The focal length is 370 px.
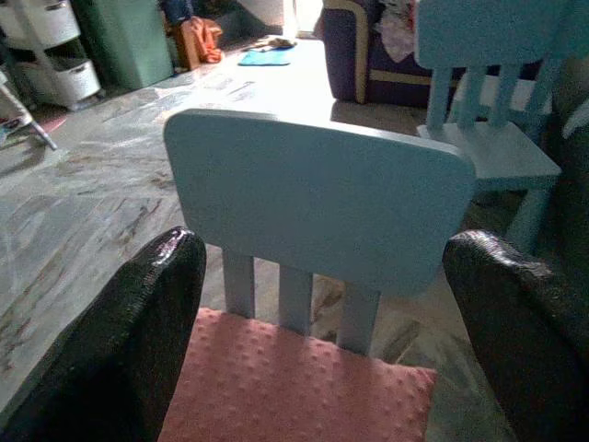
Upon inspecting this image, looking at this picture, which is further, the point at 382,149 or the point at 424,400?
the point at 424,400

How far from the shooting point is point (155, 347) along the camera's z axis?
6.8cm

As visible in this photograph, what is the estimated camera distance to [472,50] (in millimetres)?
1001

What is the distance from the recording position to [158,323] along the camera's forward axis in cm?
6.9

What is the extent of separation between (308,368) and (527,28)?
102.6 cm

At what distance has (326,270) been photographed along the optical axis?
47.9 centimetres

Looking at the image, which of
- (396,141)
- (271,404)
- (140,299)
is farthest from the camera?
(271,404)

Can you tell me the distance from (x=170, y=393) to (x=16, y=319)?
4.223 feet

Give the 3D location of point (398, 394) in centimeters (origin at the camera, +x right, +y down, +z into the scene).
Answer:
(13.0, 22.0, 46.9)

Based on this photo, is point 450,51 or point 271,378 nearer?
point 271,378

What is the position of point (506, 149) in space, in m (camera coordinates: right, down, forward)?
(0.579, -0.188, 1.019)

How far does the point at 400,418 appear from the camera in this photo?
44.6 cm

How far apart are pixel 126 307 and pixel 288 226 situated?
40.5 cm

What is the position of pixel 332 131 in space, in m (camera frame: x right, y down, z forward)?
(0.040, -0.092, 0.394)

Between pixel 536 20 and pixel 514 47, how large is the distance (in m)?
0.070

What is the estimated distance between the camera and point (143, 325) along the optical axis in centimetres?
6.4

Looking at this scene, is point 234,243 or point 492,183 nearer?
point 234,243

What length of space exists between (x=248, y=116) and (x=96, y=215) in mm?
1218

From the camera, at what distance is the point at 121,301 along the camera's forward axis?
6.5cm

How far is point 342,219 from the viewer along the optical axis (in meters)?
0.434

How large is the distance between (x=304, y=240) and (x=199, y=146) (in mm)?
176

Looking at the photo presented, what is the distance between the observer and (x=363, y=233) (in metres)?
0.432

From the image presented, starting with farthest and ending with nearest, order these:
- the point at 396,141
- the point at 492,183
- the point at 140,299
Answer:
the point at 492,183 → the point at 396,141 → the point at 140,299
